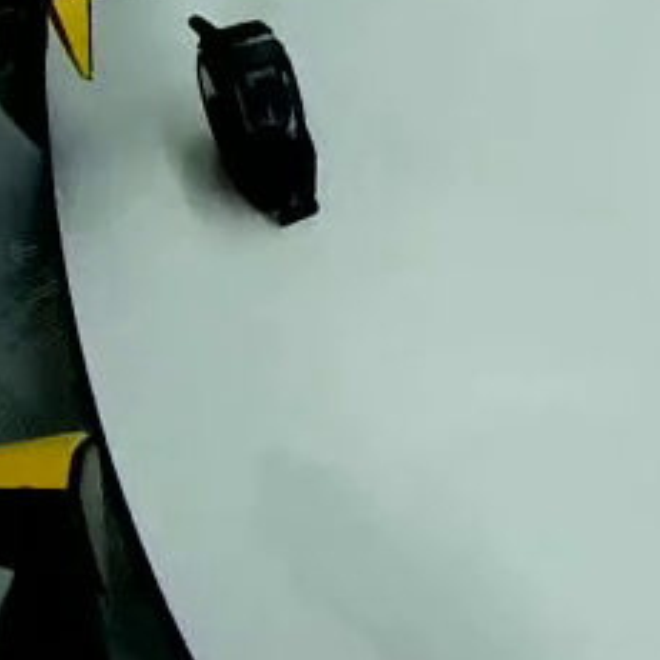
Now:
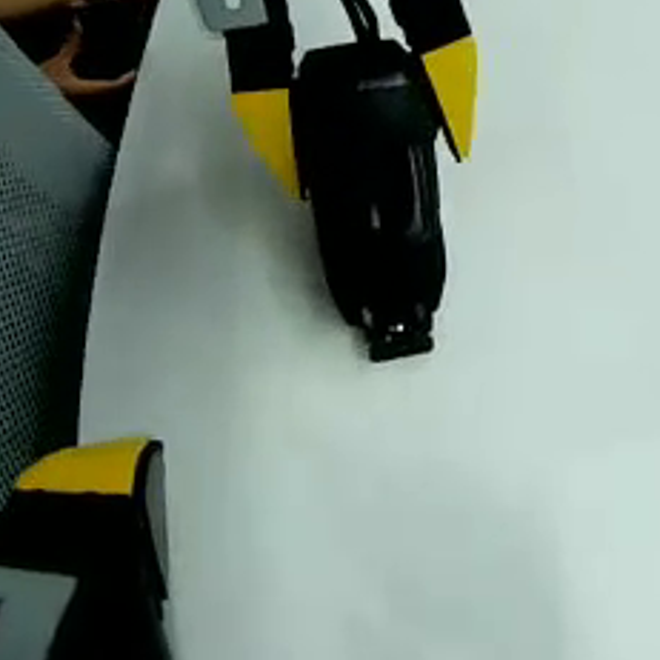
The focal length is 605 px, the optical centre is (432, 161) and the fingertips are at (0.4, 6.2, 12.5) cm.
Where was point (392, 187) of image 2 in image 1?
[275, 96]
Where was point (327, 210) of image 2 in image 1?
[222, 127]
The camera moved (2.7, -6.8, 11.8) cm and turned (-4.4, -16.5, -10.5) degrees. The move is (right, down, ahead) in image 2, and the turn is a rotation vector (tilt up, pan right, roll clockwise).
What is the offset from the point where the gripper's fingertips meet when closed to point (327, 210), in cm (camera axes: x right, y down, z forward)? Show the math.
In image 1: (222, 127)
Lens distortion: small
Corrected for the turn = (222, 127) rotated by (4.4, 16.5, 10.5) degrees = (416, 62)
Disparity in y = 62 - 210 = -148 px
Pixels from centre = 62 - 161 = -99 px
Depth = (focal length * move down - pixels from centre * move ahead) / disparity = (605 * (-6.8) - (-99) * 11.8) / (-148) = (-4114 - (-1168.2)) / (-148) = -2945.8 / (-148) = 19.9 cm
Right of the camera = (x - centre x) * depth / focal length = (327 - 432) * 19.9 / 605 = -3.5 cm
Down from the camera = (y - centre y) * depth / focal length = (210 - 161) * 19.9 / 605 = 1.6 cm
Offset = (right, down, depth) - fingertips = (-3.5, 1.6, 19.9) - (0.4, 6.2, 12.5) = (-3.9, -4.6, 7.4) cm
Would closing now pinch that exact spot? no
